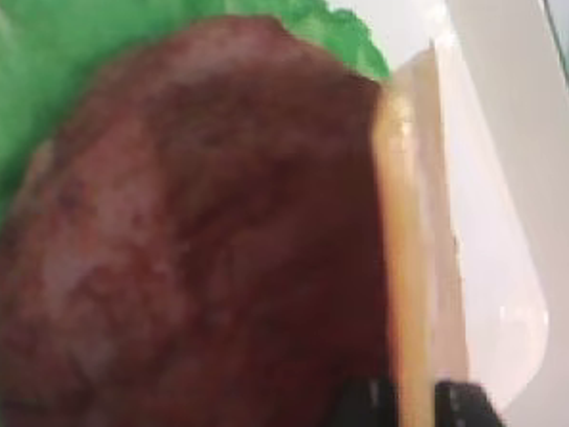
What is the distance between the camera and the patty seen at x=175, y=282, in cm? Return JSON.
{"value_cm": 14.6}
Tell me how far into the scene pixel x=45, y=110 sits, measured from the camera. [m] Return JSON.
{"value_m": 0.158}
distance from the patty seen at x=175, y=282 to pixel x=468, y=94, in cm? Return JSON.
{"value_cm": 13.0}
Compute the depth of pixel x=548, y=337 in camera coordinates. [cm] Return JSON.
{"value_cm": 26.9}
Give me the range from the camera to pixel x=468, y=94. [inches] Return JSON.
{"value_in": 9.9}
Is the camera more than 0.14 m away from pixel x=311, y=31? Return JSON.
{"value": true}
